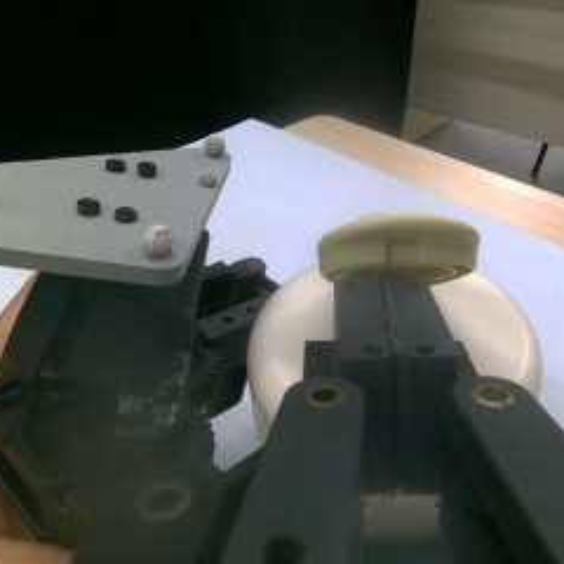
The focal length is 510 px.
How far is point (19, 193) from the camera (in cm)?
9.6
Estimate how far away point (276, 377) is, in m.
0.108
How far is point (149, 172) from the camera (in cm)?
11.3
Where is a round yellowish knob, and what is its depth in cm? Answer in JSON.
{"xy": [417, 245], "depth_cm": 9.8}
